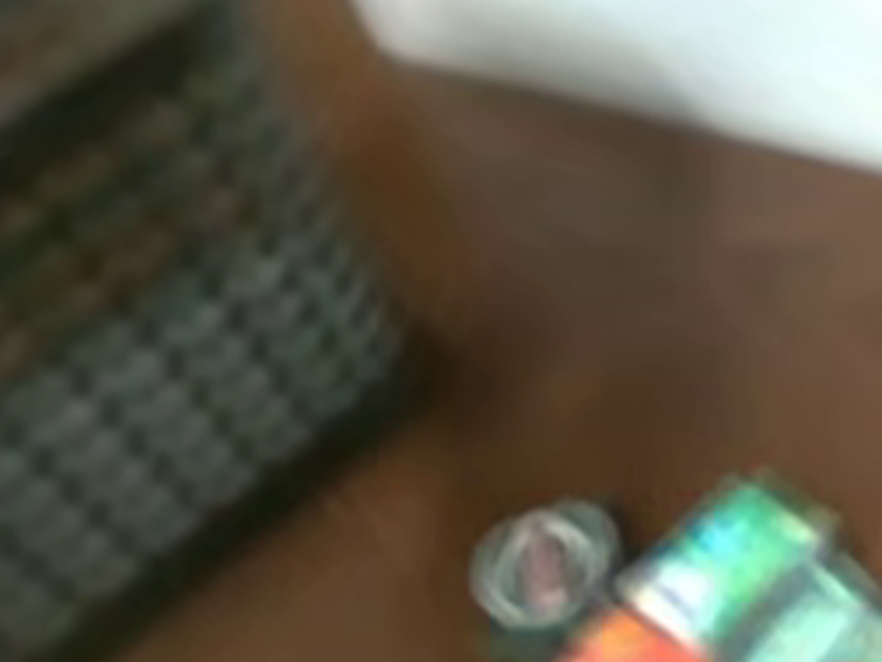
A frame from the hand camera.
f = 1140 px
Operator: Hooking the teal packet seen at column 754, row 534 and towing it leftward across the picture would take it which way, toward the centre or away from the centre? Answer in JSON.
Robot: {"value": "toward the centre"}
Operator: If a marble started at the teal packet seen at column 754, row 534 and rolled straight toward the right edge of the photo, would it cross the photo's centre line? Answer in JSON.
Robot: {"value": "no"}
